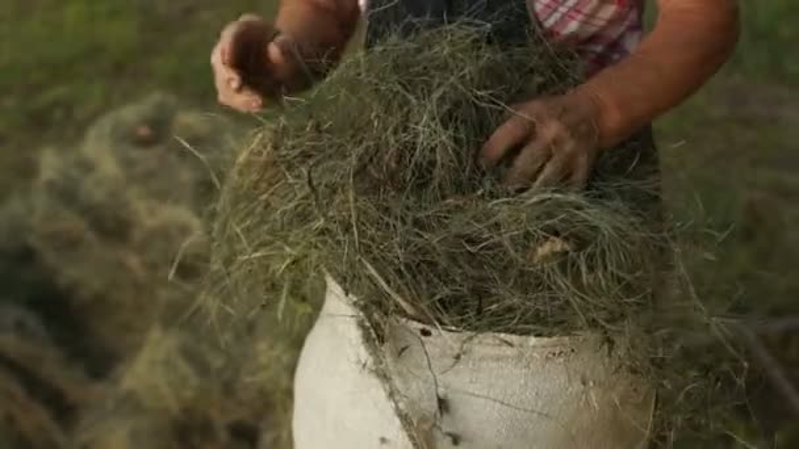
Guess how far the pile of hay seen at 431,201 is from the lens. Report lengths in m. Digits only.
2.77

Find the depth of the spot at pixel 476,352. Report lengths in m. Digits only.
2.78

How far into the scene is the spot at pixel 588,212, counting from the camera (m)? Digits only.
2.73

How far from the camera would you say the spot at pixel 630,289 is (m)? Digits only.
2.79

Find the real distance, not the image one, between the spot at pixel 588,212 and the pile of hay seen at 431,201. Report lengths in m. Digits only.
0.20

